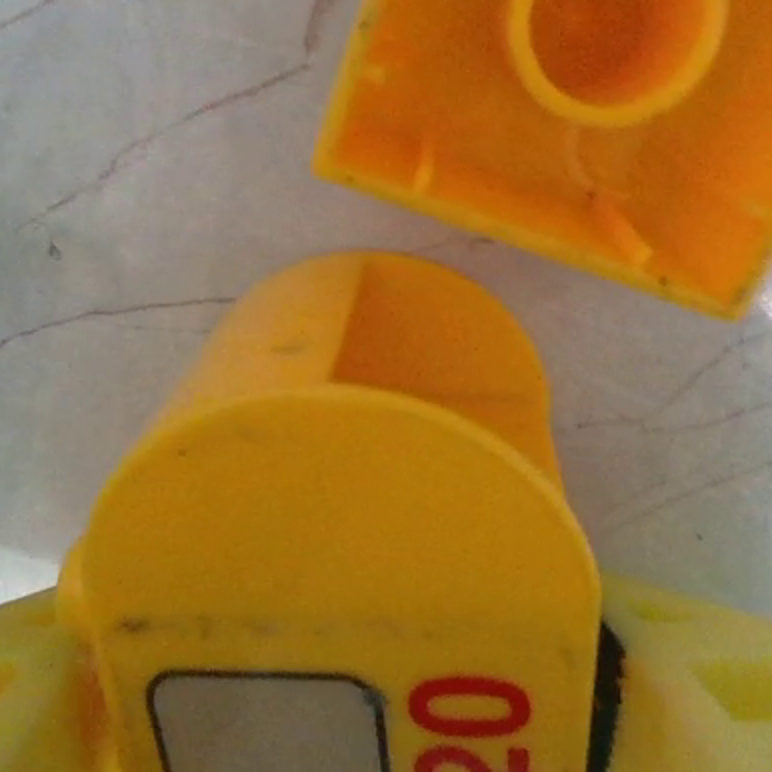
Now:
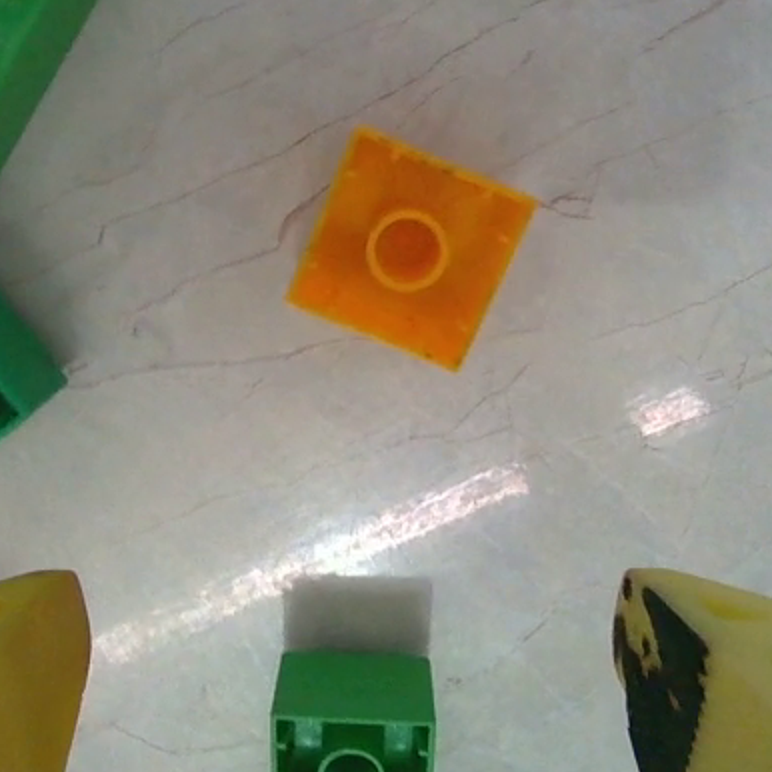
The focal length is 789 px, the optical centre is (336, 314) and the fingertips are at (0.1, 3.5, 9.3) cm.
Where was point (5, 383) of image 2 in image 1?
out of view
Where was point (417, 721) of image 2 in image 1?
out of view
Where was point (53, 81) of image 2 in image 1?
out of view
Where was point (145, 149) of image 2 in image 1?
out of view
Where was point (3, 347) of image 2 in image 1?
out of view
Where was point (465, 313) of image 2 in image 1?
[762, 170]
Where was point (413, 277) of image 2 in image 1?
[633, 86]
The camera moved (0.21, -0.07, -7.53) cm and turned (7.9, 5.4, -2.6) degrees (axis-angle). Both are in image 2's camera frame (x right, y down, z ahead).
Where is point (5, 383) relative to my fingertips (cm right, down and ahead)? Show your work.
Same point in image 1: out of view, so can't triangulate
Depth ≈ 13.5 cm
Right of the camera = (x - centre x) × depth / focal length = (5 - 336) × 13.5 / 789 = -5.7 cm
Down from the camera = (y - centre y) × depth / focal length = (383 - 314) × 13.5 / 789 = 1.2 cm
Offset = (right, down, depth) - fingertips = (-5.7, 1.2, 13.5) - (0.1, 3.5, 9.3) = (-5.8, -2.3, 4.2) cm
Between the fingers? no
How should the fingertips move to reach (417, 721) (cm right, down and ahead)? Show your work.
Same point in image 1: out of view, so can't triangulate
Depth ≈ 14.7 cm
Right of the camera = (x - centre x) × depth / focal length = (417 - 336) × 14.7 / 789 = 1.5 cm
Down from the camera = (y - centre y) × depth / focal length = (721 - 314) × 14.7 / 789 = 7.6 cm
Offset = (right, down, depth) - fingertips = (1.5, 7.6, 14.7) - (0.1, 3.5, 9.3) = (1.4, 4.1, 5.4) cm
Between the fingers? no
